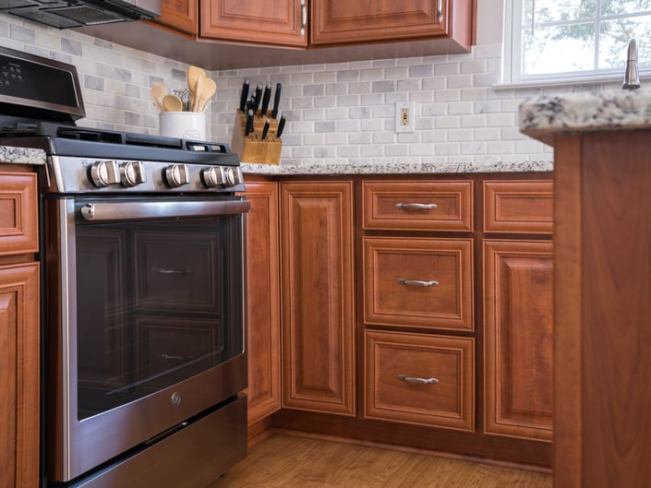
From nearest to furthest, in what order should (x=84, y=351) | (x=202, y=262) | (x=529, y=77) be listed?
(x=84, y=351)
(x=202, y=262)
(x=529, y=77)

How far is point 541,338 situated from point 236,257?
912 mm

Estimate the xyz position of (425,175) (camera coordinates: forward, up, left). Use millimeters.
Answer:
(2256, 208, -304)

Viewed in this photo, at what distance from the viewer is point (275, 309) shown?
7.95 feet

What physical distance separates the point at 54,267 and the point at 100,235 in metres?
0.14

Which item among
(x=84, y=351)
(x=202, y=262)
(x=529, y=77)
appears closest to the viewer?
(x=84, y=351)

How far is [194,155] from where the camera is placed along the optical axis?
191 cm

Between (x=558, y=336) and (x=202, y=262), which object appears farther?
(x=202, y=262)

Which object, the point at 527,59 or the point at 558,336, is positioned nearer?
the point at 558,336

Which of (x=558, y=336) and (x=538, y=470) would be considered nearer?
(x=558, y=336)

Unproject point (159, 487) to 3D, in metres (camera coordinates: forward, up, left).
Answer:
(1.76, -0.58, 0.40)

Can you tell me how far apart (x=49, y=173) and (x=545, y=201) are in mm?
1356

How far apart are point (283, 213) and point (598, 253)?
1.77 meters

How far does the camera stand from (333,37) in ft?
8.78

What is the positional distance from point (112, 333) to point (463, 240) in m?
1.10

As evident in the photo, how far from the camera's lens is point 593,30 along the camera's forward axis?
2.73m

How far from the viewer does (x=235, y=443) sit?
83.4 inches

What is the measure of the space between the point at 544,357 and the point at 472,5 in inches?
54.1

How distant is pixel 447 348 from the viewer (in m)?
2.27

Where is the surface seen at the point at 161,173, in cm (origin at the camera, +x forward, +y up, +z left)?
(176, 17, 39)

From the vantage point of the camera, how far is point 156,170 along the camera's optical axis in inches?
68.7

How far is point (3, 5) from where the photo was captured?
206 centimetres

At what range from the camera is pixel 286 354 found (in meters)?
2.46
